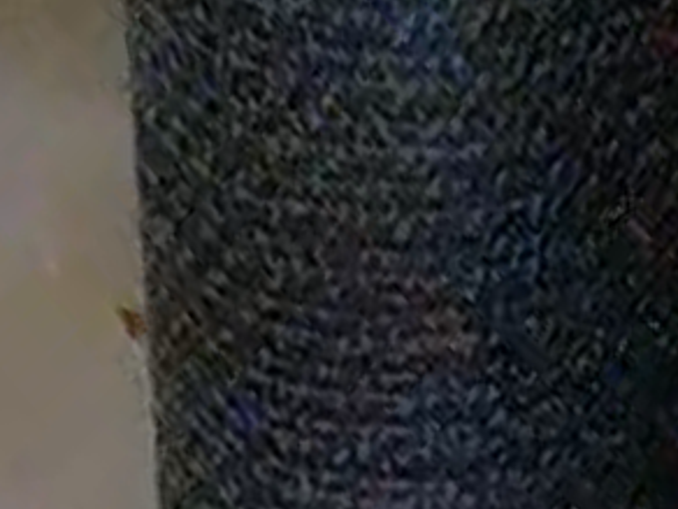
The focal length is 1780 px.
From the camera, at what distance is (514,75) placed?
0.59 m

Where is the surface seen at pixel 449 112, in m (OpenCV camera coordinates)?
(0.036, -0.047, 0.586)

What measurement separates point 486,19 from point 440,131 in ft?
0.13

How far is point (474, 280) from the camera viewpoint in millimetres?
625

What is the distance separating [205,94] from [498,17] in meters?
0.11

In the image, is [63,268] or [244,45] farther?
[63,268]

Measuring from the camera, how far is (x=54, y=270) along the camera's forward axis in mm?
1757

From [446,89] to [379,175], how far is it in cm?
3.8

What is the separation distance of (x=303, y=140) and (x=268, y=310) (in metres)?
0.07

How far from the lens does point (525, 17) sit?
1.900 ft

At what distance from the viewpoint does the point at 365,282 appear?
61.6cm

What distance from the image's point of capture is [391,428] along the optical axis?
2.135 feet

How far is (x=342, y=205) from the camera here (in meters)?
0.61

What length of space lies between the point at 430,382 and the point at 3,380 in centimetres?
108.9

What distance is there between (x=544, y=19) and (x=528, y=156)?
0.05 meters

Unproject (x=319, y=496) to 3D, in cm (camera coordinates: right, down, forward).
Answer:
(-0.7, 9.0, 67.2)

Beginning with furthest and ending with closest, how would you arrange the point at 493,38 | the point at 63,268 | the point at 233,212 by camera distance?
1. the point at 63,268
2. the point at 233,212
3. the point at 493,38

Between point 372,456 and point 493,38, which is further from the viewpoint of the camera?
point 372,456

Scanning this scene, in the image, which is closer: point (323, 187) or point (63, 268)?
point (323, 187)

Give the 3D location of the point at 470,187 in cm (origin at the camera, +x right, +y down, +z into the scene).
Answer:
(4.4, -2.3, 60.4)

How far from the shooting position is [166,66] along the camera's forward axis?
2.130 feet

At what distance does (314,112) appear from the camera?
0.59 m

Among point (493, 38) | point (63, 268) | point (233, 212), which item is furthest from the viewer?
point (63, 268)
